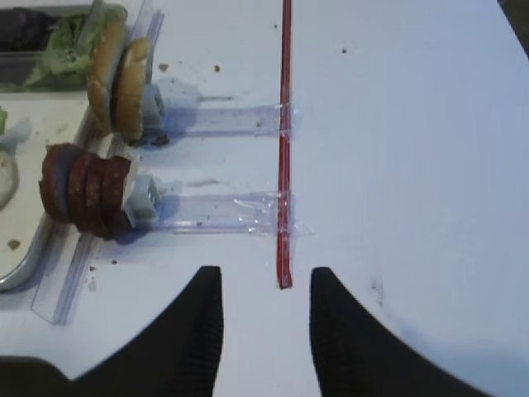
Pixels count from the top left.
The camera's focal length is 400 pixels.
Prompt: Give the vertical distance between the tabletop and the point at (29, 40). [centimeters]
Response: About 3.7 centimeters.

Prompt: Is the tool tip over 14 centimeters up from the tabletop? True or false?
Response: True.

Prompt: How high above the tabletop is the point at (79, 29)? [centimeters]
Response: About 4.2 centimeters.

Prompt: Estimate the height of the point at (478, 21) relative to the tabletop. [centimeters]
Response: About 0.0 centimeters.

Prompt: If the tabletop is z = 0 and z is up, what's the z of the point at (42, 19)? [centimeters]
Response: About 3.9 centimeters.

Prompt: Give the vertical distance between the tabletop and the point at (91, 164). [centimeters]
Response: About 5.9 centimeters.

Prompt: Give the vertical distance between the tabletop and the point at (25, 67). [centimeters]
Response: About 2.7 centimeters.

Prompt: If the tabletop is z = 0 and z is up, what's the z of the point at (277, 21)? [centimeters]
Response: About 0.0 centimeters.

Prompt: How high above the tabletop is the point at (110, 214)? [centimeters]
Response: About 4.2 centimeters.

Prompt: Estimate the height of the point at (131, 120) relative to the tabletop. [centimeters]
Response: About 5.0 centimeters.

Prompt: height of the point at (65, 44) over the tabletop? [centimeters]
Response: About 3.9 centimeters.

